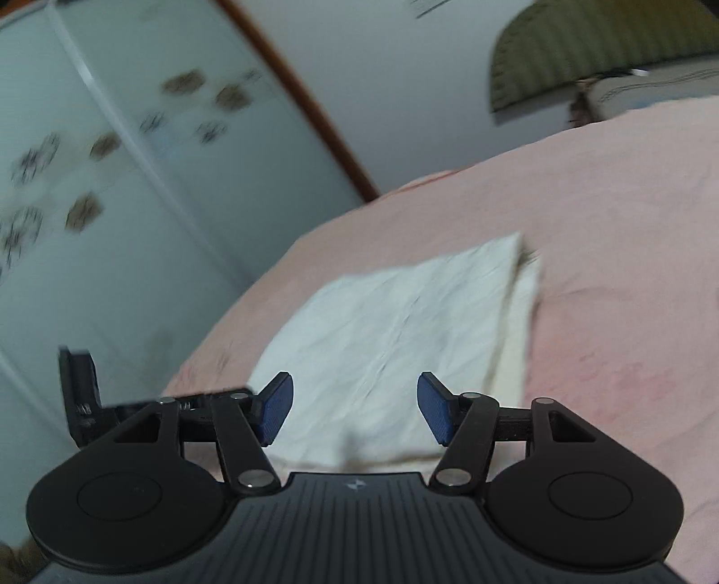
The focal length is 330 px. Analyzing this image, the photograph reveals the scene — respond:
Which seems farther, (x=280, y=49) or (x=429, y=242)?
(x=280, y=49)

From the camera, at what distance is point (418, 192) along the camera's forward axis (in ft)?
1.843

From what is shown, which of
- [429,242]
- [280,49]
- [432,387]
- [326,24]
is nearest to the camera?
[432,387]

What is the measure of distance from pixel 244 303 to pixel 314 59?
1.352m

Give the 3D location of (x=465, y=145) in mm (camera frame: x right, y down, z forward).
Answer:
(465, -713, 1303)

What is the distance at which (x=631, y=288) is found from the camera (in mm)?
165

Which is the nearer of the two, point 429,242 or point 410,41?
point 429,242

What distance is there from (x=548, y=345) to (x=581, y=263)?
0.078 meters

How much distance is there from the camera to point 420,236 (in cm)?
41.3

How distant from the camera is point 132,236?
0.882m

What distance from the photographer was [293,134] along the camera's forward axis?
1.441 metres

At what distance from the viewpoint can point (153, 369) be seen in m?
0.886

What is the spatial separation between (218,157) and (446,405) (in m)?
1.346

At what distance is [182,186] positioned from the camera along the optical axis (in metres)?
1.026

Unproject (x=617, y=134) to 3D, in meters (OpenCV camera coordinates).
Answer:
(0.344, -0.232, 0.305)

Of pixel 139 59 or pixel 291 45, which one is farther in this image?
pixel 291 45

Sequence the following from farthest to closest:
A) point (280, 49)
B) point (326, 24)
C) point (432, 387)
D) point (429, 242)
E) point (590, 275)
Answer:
1. point (280, 49)
2. point (326, 24)
3. point (429, 242)
4. point (590, 275)
5. point (432, 387)

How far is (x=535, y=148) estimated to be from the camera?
0.426m

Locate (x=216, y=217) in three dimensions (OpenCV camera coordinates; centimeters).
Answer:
(-52.1, -33.1, 111.7)

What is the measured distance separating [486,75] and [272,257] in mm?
1127

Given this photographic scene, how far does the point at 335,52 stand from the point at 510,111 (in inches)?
32.95

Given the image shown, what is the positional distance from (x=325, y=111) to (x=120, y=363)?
1.459 metres

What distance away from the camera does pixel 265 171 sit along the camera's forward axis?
130.4 cm
